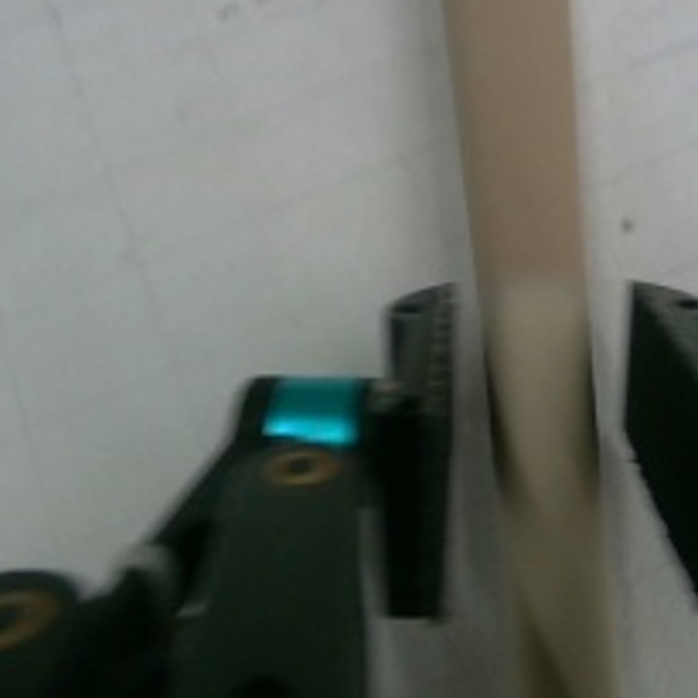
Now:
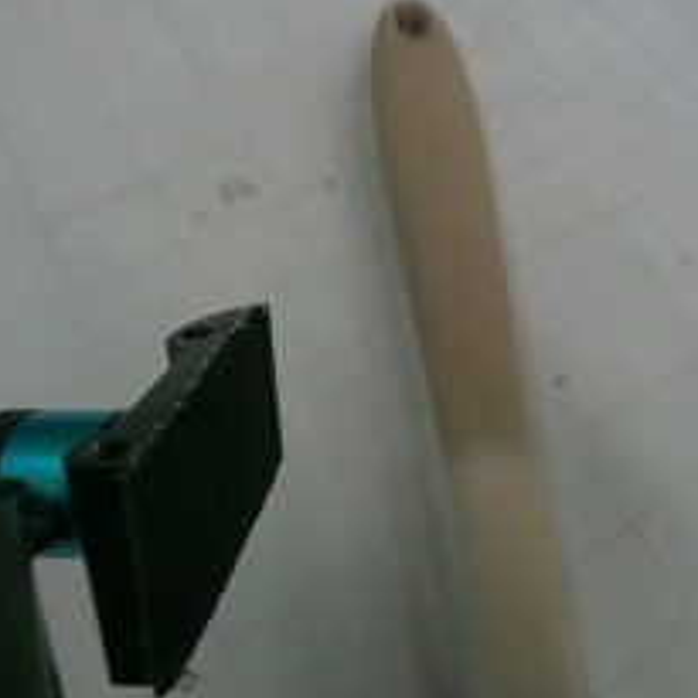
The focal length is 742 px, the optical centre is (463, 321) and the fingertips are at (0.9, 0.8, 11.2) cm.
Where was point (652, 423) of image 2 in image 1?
out of view
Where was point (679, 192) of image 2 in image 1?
out of view
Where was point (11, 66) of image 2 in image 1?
out of view
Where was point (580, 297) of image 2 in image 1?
[661, 132]
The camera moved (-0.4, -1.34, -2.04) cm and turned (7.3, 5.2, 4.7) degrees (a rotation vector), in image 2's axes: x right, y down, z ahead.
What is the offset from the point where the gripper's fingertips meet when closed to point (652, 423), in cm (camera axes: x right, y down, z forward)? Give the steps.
Same point in image 1: out of view, so can't triangulate
Depth ≈ 14.1 cm
Right of the camera = (x - centre x) * depth / focal length = (652 - 463) * 14.1 / 742 = 3.6 cm
Down from the camera = (y - centre y) * depth / focal length = (423 - 321) * 14.1 / 742 = 1.9 cm
Offset = (right, down, depth) - fingertips = (3.6, 1.9, 14.1) - (0.9, 0.8, 11.2) = (2.7, 1.1, 2.9) cm
Is that point where the fingertips would close? no
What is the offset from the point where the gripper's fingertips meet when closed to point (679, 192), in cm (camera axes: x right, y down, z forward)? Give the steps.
Same point in image 1: out of view, so can't triangulate
Depth ≈ 17.0 cm
Right of the camera = (x - centre x) * depth / focal length = (679 - 463) * 17.0 / 742 = 4.9 cm
Down from the camera = (y - centre y) * depth / focal length = (192 - 321) * 17.0 / 742 = -3.0 cm
Offset = (right, down, depth) - fingertips = (4.9, -3.0, 17.0) - (0.9, 0.8, 11.2) = (4.0, -3.8, 5.8) cm
Is that point where the fingertips would close? no
